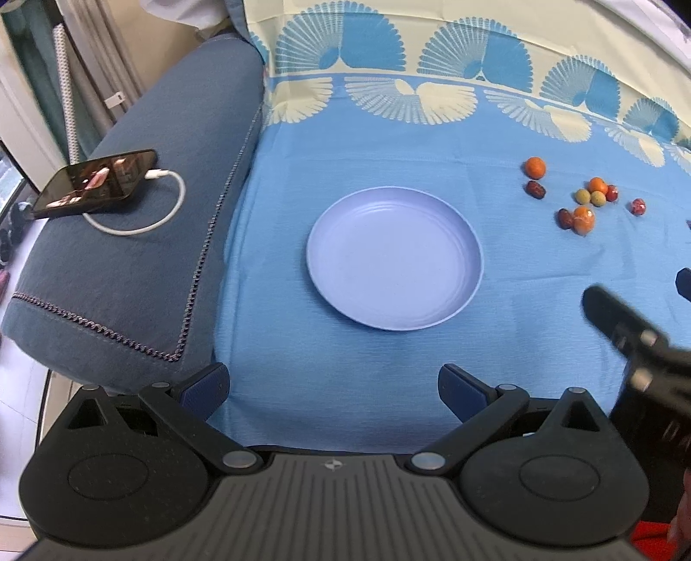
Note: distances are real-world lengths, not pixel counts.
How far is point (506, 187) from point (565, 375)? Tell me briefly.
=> Somewhere around 0.287 metres.
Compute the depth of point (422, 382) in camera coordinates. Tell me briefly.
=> Roughly 0.298 metres from the viewpoint.
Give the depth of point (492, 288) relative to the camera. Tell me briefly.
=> Approximately 0.341 metres.
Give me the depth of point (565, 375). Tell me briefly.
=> Roughly 0.274 metres.
